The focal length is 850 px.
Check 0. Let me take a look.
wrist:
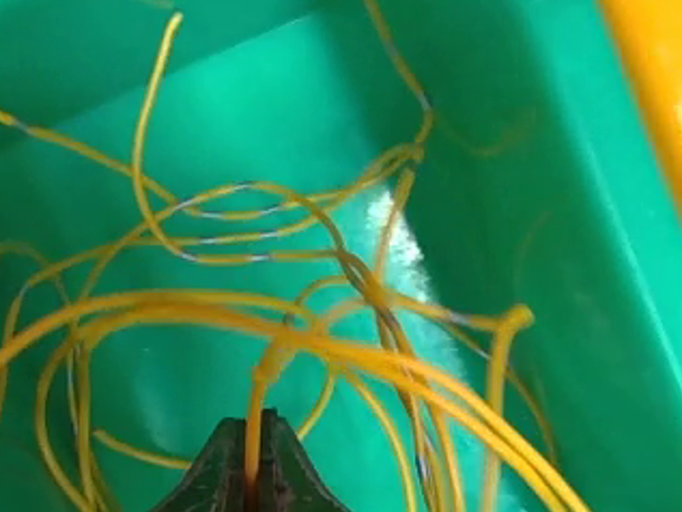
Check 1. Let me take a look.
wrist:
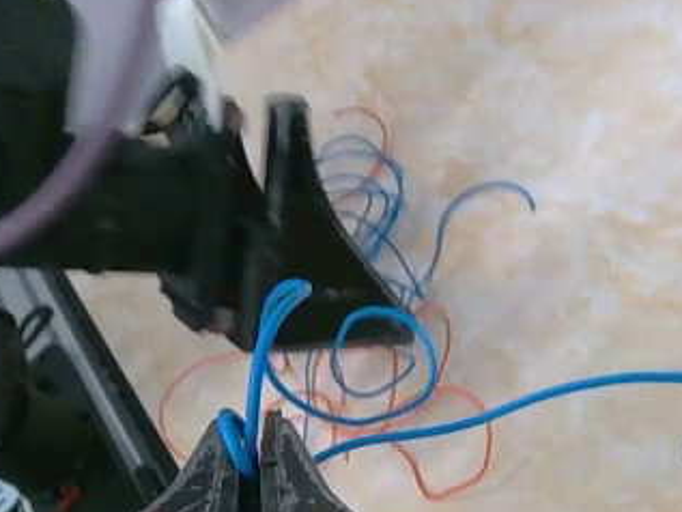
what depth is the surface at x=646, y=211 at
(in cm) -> roughly 43.9 centimeters
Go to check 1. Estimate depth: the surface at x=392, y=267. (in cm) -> roughly 50.2 centimeters
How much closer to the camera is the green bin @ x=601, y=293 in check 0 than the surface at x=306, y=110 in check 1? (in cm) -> 20.5 centimeters
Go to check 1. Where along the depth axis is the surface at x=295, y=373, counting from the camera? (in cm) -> roughly 49.6 centimeters
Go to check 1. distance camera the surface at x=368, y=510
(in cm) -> roughly 42.5 centimeters
